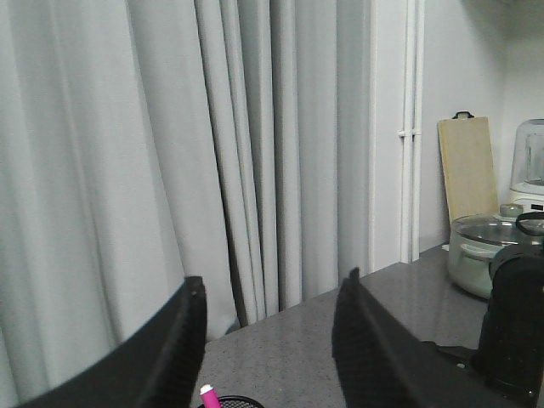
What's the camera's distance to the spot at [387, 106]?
around 1.047 metres
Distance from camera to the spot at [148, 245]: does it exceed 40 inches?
nope
